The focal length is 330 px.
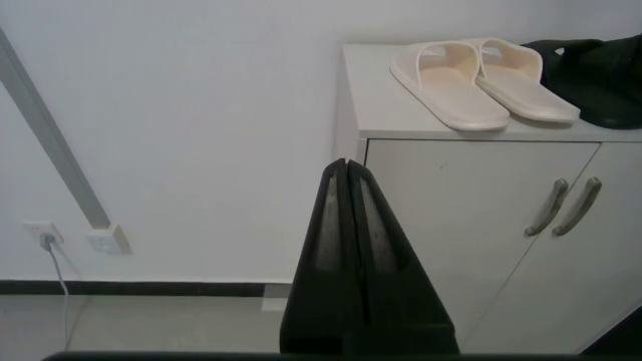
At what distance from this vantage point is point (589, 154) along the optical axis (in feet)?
1.216

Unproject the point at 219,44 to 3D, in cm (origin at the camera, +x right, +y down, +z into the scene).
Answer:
(-17.5, -25.1, 57.0)

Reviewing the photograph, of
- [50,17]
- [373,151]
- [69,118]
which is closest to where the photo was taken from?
[373,151]

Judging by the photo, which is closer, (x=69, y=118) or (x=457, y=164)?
(x=457, y=164)

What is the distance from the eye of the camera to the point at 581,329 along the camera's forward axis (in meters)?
0.645

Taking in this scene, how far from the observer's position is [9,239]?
0.849m

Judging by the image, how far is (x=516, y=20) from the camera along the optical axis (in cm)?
57.0

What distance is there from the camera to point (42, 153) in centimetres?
68.9

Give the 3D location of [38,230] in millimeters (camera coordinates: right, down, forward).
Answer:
(-719, 112, 826)

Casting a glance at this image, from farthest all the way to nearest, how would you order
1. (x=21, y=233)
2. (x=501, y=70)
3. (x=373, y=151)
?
(x=21, y=233) → (x=501, y=70) → (x=373, y=151)

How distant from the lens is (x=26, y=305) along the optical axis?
0.966 meters

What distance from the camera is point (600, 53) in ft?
1.371

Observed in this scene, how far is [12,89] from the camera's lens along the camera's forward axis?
58.9cm

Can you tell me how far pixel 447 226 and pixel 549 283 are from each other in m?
0.258

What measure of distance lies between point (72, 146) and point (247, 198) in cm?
38.2

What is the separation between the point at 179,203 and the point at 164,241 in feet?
0.504

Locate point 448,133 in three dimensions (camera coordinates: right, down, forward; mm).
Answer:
(138, -56, 342)

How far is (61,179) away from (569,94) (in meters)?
0.959

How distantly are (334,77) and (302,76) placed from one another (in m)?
0.060

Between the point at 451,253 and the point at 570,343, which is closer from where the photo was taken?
the point at 451,253

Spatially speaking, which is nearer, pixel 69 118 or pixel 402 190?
pixel 402 190

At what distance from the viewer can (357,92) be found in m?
0.404

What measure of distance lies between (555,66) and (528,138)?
167mm
